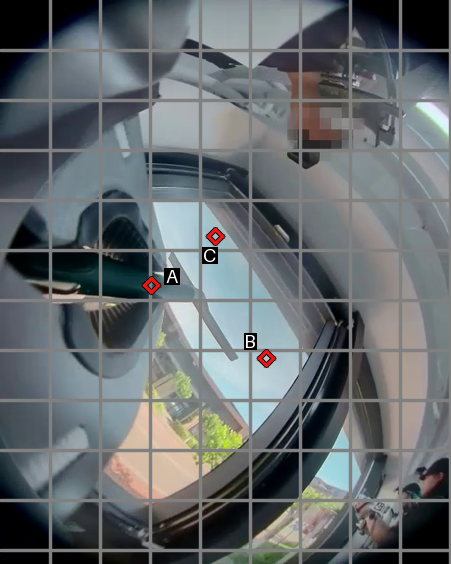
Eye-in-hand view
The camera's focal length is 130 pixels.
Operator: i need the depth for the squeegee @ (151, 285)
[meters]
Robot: 0.102 meters.
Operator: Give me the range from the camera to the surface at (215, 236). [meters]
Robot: 0.528 meters.
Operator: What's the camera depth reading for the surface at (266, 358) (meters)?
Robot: 0.337 meters.
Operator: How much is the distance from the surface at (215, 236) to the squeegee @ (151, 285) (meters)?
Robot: 0.472 meters.
